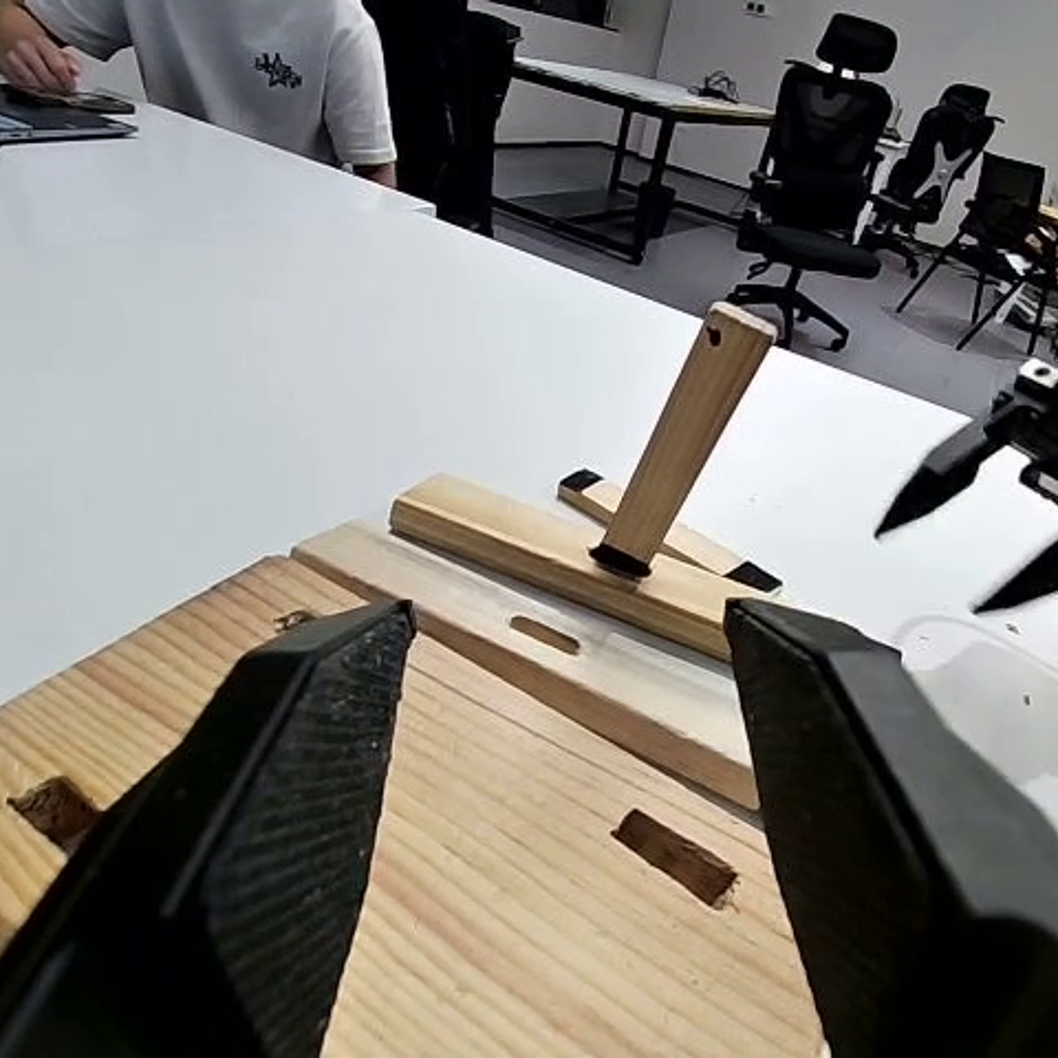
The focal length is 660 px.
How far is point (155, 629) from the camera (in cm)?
21.8
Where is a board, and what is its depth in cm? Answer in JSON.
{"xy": [649, 699], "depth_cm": 24.5}
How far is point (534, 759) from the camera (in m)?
0.219
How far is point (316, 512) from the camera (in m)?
0.331
